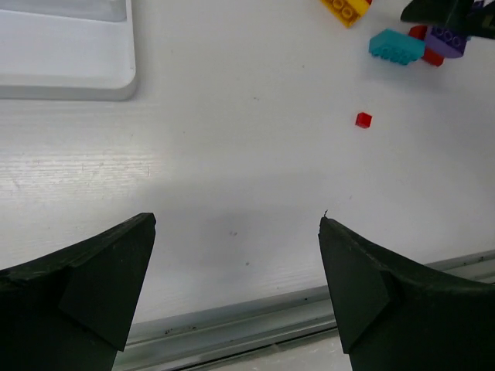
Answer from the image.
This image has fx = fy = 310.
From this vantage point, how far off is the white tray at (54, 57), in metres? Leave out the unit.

0.290

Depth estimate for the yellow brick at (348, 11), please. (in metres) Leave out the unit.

0.375

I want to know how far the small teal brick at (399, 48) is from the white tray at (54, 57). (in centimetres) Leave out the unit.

39.7

